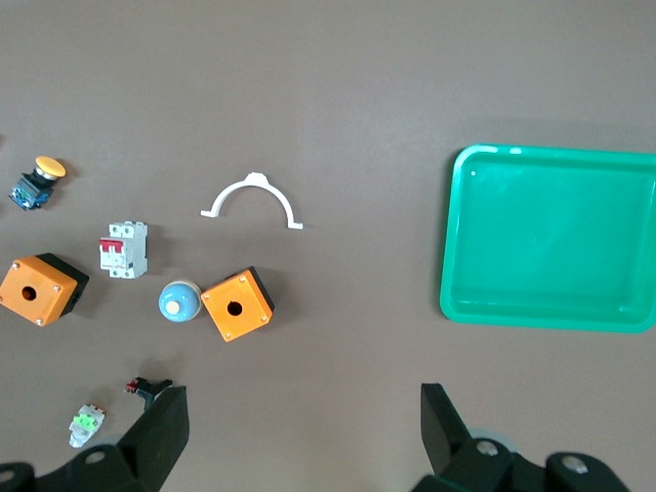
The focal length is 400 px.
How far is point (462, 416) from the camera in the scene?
64.9 cm

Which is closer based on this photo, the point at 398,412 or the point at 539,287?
the point at 539,287

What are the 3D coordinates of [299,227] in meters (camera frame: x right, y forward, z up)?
(-0.045, 0.588, 0.030)

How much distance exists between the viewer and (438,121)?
0.574m

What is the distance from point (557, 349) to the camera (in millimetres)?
626

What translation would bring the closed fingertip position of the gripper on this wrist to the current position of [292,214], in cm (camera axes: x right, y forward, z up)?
(-4.5, 42.2, 10.8)

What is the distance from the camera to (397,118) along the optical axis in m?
0.575

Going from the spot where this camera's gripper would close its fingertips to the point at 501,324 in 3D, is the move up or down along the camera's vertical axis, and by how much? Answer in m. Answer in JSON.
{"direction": "down", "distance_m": 0.056}

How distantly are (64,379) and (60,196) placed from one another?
0.998ft

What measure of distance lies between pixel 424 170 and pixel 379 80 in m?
0.145

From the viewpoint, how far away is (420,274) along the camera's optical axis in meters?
0.612

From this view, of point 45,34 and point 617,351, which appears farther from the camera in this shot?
point 617,351

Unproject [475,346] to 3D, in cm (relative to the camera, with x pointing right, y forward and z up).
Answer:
(23.0, 62.9, -15.8)

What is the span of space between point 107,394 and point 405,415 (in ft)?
1.632

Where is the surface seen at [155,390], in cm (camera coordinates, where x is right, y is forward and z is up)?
(-28.0, 63.0, -22.8)

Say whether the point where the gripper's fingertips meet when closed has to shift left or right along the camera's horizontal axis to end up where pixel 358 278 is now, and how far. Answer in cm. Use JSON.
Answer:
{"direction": "right", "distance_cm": 5.4}

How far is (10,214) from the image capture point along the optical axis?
610mm

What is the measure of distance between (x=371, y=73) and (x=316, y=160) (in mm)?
146

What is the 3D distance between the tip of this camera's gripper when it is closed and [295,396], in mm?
522

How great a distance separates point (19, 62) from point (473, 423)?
0.891 meters

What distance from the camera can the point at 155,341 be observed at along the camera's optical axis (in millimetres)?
639

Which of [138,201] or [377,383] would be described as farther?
[377,383]

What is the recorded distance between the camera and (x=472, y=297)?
61.5 cm

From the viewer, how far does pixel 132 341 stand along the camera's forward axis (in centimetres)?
64.0

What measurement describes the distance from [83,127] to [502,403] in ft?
2.570
